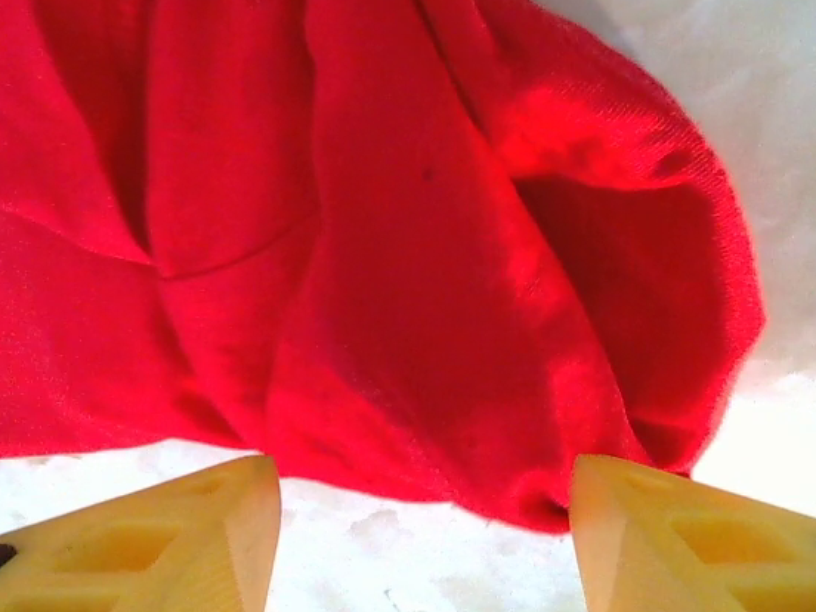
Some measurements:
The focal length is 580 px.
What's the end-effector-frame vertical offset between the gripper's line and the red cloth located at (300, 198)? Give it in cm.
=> up 2.9 centimeters
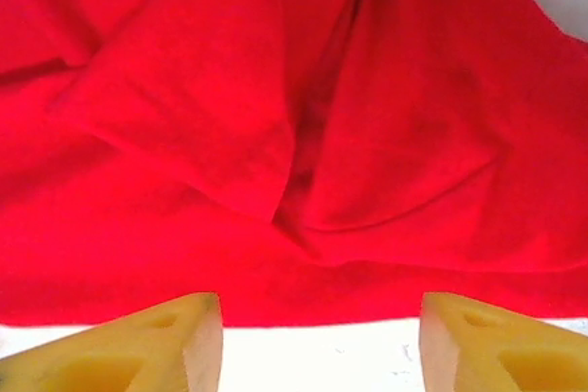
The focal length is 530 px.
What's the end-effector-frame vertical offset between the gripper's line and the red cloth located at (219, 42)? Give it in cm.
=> up 1.1 centimeters
